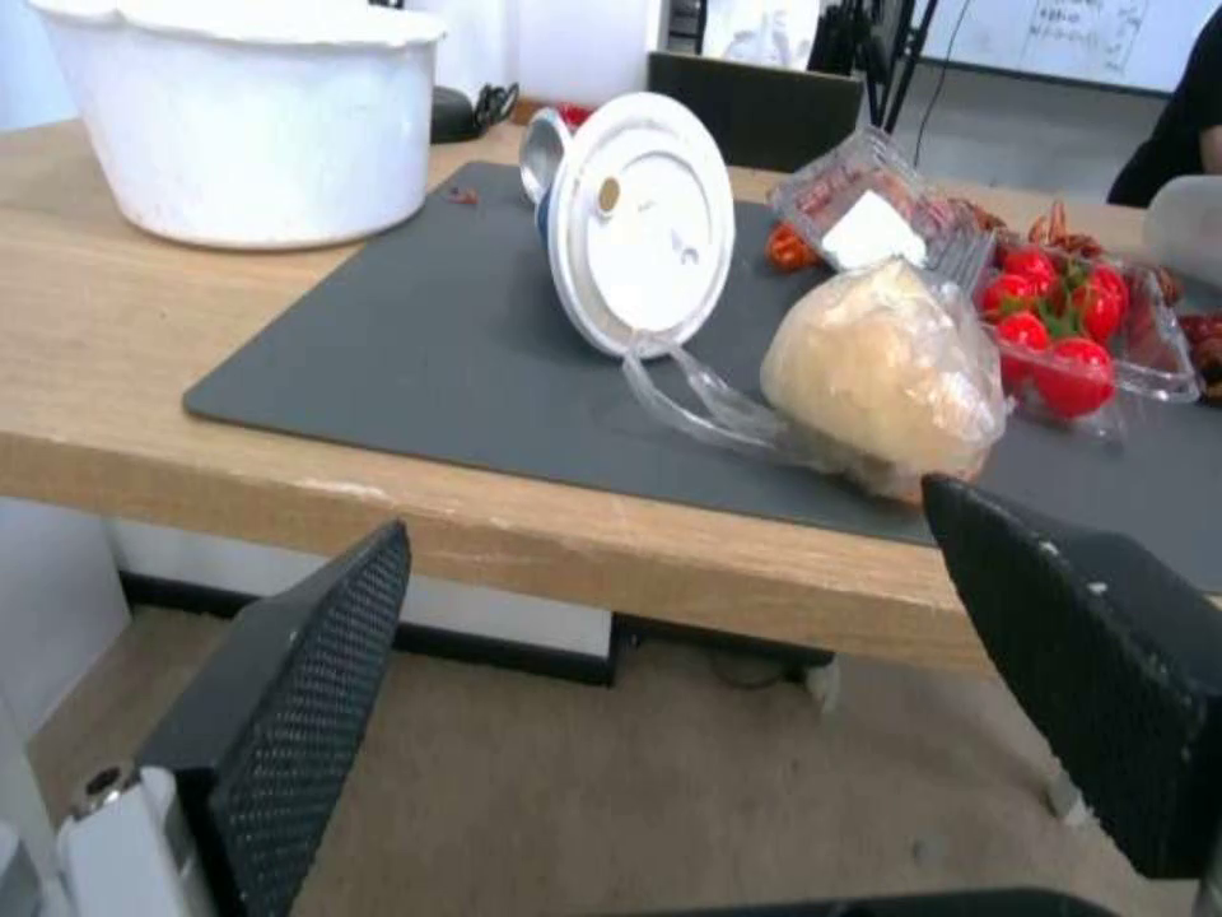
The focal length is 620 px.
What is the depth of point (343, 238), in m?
0.378
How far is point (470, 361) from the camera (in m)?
0.288
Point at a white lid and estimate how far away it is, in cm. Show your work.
Position in the image: (642, 201)
Edge pixels: (548, 240), (732, 203)
Span in the image = sqrt((732 - 548)^2 + (240 - 203)^2) = 188 px
True span: about 8.8 cm
Distance from the camera = focal length * true span / span in the image = 620 * 8.8 / 188 = 29.0 cm
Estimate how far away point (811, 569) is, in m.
0.205
